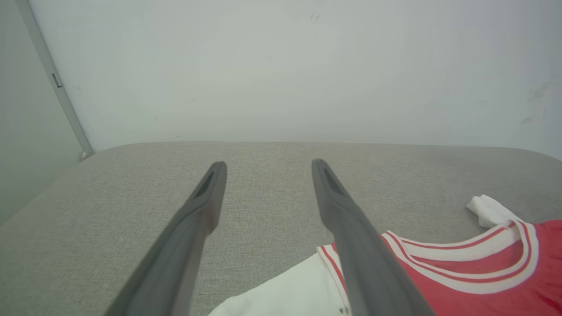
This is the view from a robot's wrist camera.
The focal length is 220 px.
Tell which is farther away: the spot at pixel x=489, y=95 or the spot at pixel x=82, y=229. Answer in JSON.
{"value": "spot at pixel x=489, y=95"}
The spot at pixel x=225, y=305 nearer to the lens than the spot at pixel x=336, y=186? Answer in JSON.
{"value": false}
Given the spot at pixel x=151, y=211 and the spot at pixel x=69, y=263, return the one closer to the camera. Answer in JSON.
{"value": "spot at pixel x=69, y=263"}
Depth of the spot at pixel x=434, y=259 from the viewer? Measure in millimetres. Answer in JSON.
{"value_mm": 230}
So how far is the spot at pixel x=489, y=95 from the spot at pixel x=82, y=229? Measure in millimetres. Answer in JSON.
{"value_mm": 968}
